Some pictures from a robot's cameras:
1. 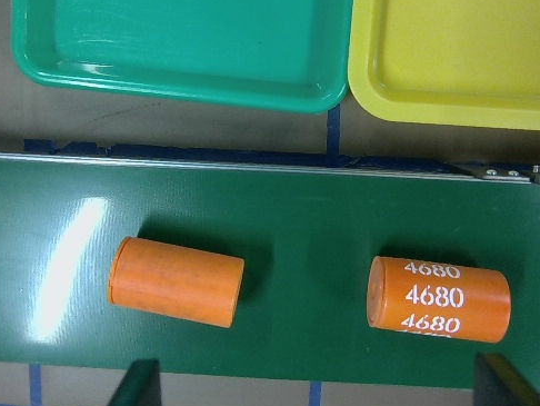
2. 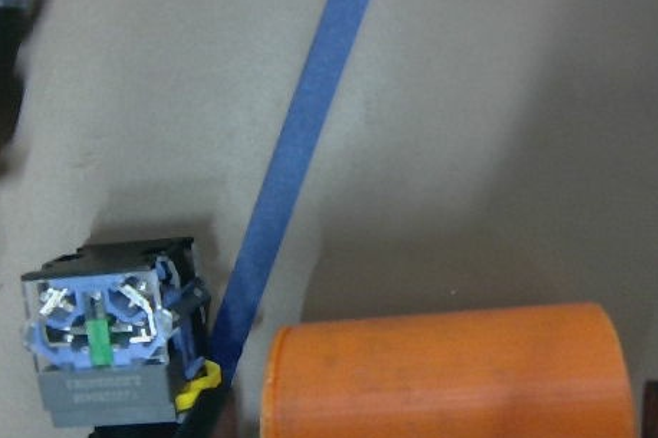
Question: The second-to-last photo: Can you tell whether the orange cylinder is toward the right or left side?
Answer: Right

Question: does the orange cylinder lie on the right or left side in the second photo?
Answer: Right

